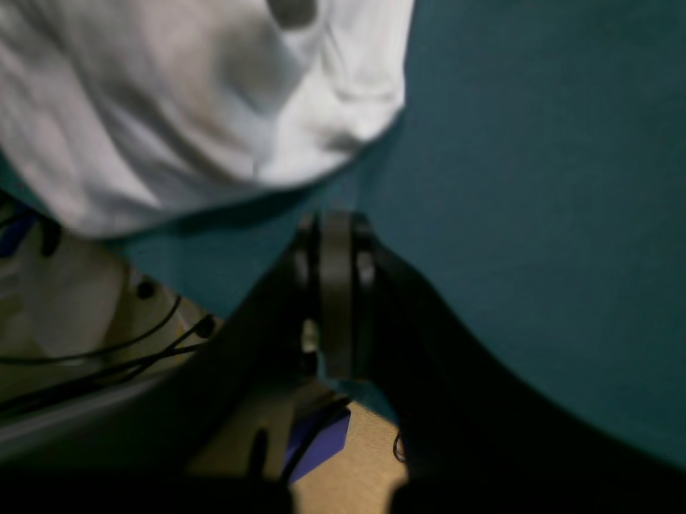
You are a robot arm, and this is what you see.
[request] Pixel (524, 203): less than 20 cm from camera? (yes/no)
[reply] yes
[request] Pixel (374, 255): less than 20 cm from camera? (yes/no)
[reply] yes
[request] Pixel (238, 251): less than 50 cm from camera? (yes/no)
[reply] yes
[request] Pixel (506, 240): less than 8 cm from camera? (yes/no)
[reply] no
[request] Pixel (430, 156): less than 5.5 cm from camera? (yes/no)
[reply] no
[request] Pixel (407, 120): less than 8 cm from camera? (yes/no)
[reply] no
